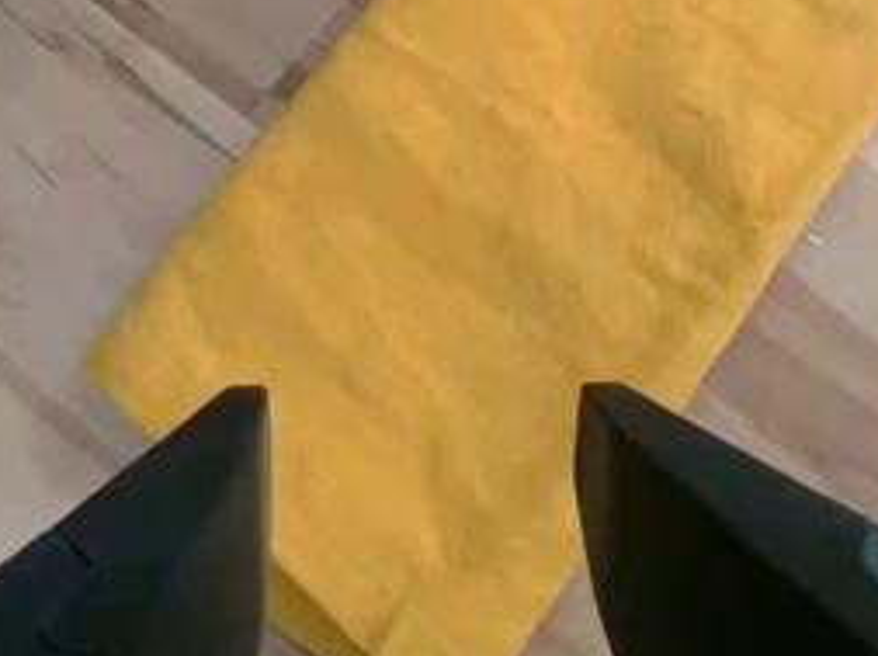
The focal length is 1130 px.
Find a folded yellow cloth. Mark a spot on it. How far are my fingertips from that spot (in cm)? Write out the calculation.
Where the fingertips would meet: pixel (442, 431), depth ≈ 10.9 cm
Folded yellow cloth: pixel (550, 206), depth ≈ 27.9 cm
Forward = object depth − fingertip depth = 27.9 − 10.9 = 17.0 cm
Right of the fingertips ≈ 4.3 cm
Down from the fingertips ≈ -2.7 cm
Straight-line distance = √(forward² + right² + down²) = √(17.0² + 4.3² + (-2.7)²) = 17.7 cm
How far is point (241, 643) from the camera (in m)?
0.09
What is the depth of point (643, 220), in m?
0.28
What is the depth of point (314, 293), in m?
0.28
